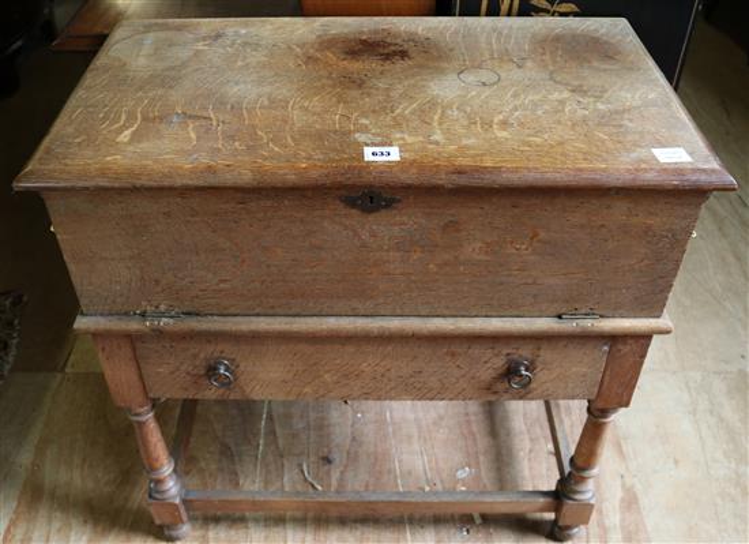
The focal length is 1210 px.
* **range to the chest side panel seen at column 377, row 254:** 1.5 metres
* **the surface at column 91, row 143 distance from lens:** 1.4 metres
* **the turned wooden leg seen at column 143, row 434 depth estimate:** 1.7 metres
* **the oak chest seen at column 376, row 225 depth:** 1.4 metres
